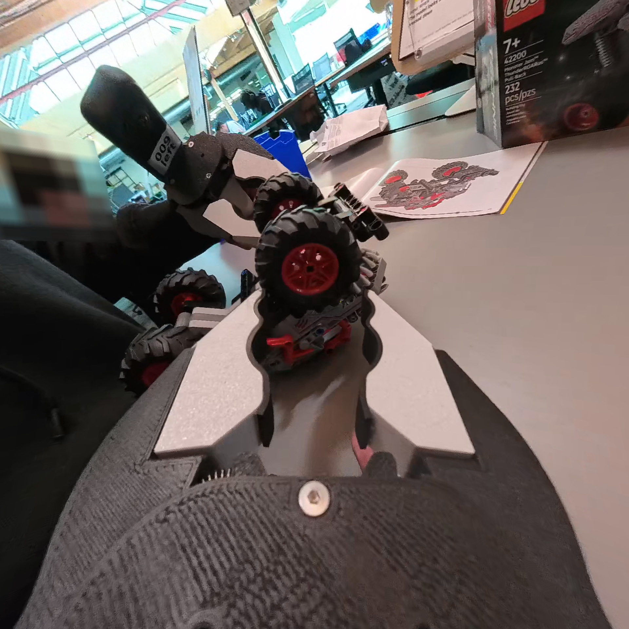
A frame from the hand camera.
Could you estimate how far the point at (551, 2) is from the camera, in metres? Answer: ~0.210 metres
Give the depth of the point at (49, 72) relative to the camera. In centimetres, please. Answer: ~410.2 centimetres
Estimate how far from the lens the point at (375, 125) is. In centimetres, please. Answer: ~53.3 centimetres
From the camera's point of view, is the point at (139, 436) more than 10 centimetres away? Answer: no
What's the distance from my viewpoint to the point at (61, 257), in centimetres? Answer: ~34.5 centimetres
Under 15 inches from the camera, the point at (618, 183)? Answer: yes
